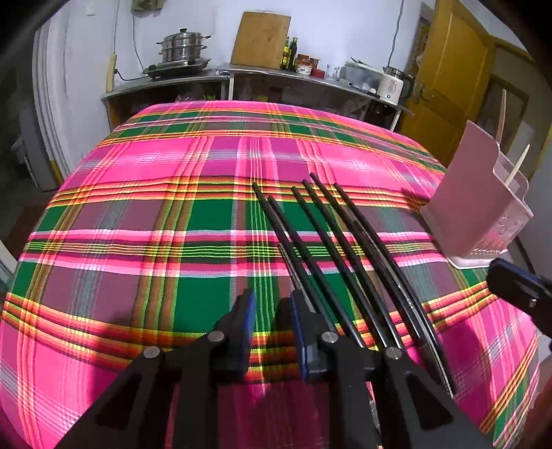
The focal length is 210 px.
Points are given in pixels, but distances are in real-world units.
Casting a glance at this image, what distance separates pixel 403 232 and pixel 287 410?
0.629ft

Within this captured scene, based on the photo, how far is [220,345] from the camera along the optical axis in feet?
0.244

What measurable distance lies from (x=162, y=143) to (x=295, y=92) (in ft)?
4.328

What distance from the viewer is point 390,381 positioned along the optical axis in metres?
0.052

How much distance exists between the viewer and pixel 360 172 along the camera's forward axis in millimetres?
248

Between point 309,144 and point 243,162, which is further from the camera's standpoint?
point 309,144

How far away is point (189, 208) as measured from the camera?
0.553ft

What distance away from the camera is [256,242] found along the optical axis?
156mm

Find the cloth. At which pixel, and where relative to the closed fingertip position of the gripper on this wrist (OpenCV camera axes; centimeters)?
(194, 213), offset (-6.5, -5.8, 3.5)

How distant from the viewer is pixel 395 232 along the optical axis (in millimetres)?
189

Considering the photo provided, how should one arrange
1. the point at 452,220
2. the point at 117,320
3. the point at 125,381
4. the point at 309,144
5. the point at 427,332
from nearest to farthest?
1. the point at 125,381
2. the point at 117,320
3. the point at 427,332
4. the point at 452,220
5. the point at 309,144

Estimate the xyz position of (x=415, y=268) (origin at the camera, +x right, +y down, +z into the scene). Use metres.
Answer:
(0.130, 0.025, 0.162)

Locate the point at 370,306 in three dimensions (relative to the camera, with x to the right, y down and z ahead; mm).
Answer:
(69, 46, 135)

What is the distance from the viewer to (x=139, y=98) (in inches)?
33.62

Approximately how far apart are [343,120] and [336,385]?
0.528 metres

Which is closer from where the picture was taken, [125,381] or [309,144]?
[125,381]

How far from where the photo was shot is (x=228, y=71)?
79.0 centimetres

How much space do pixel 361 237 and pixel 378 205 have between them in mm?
64
